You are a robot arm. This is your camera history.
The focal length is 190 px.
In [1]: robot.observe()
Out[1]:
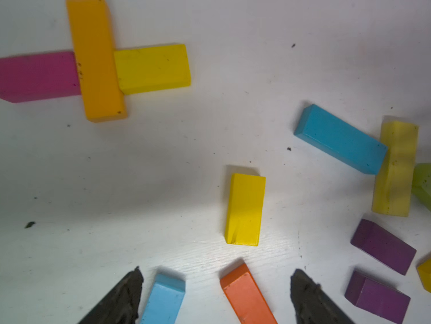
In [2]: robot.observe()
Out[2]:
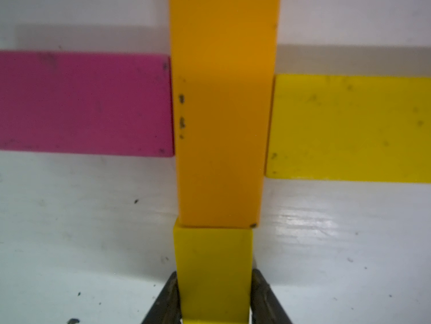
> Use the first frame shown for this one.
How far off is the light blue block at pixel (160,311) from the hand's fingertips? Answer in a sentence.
The gap is 109 mm.
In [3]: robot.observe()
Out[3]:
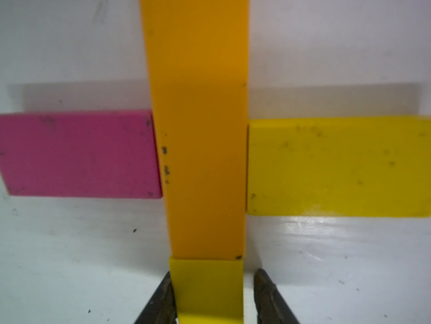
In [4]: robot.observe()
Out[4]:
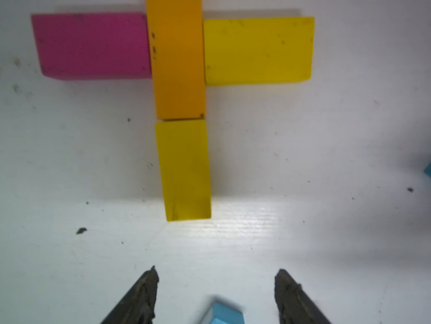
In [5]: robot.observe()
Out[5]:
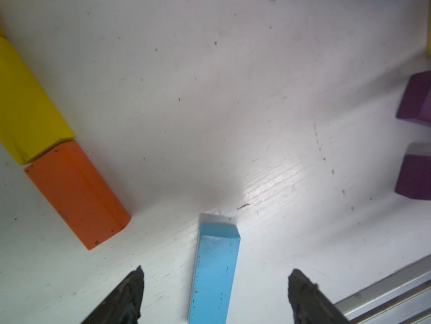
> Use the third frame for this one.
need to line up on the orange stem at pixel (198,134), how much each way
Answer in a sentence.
Shift it 6 mm left and 70 mm up.
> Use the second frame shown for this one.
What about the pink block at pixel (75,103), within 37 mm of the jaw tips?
Nope
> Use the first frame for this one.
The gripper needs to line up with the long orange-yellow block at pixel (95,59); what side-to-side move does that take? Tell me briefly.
Just about 99 mm left.
